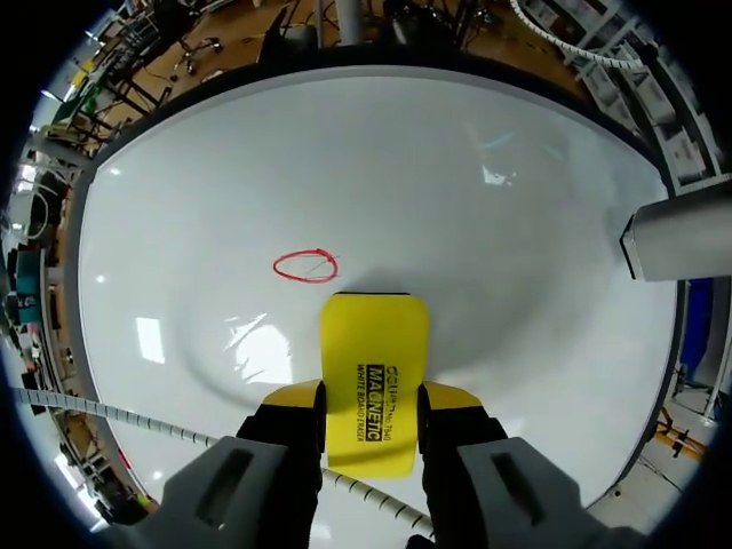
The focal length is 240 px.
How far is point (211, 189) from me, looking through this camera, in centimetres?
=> Its depth is about 13.5 cm.
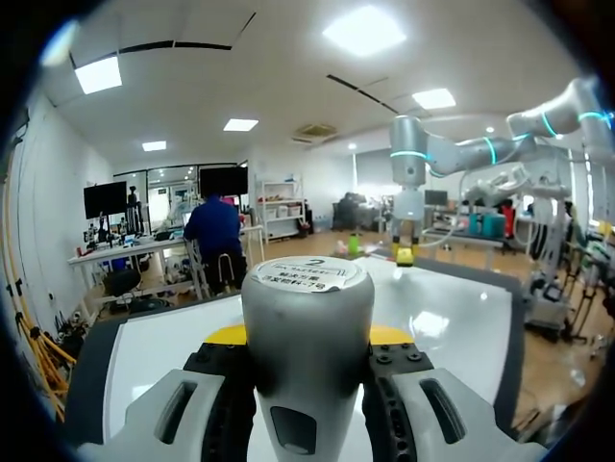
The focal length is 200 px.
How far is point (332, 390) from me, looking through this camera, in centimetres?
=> Its depth is about 7.0 cm.
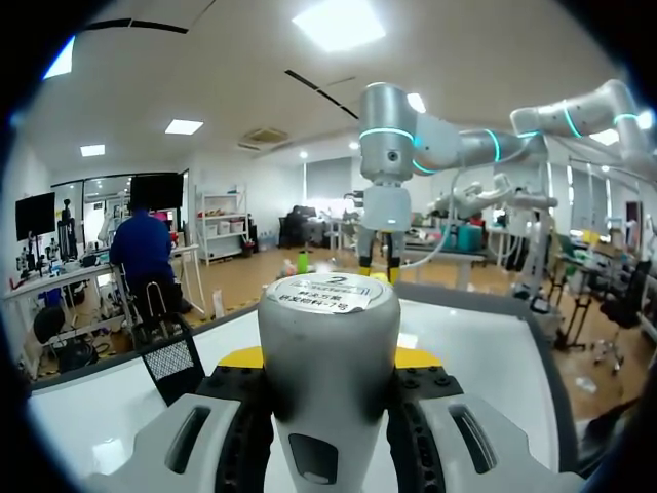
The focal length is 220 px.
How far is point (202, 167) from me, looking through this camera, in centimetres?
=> Its depth is about 394.4 cm.
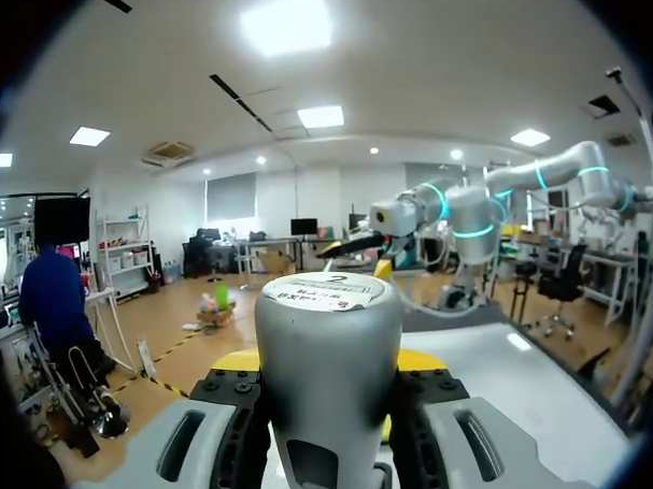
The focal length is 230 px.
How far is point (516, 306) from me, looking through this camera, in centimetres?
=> Its depth is about 198.5 cm.
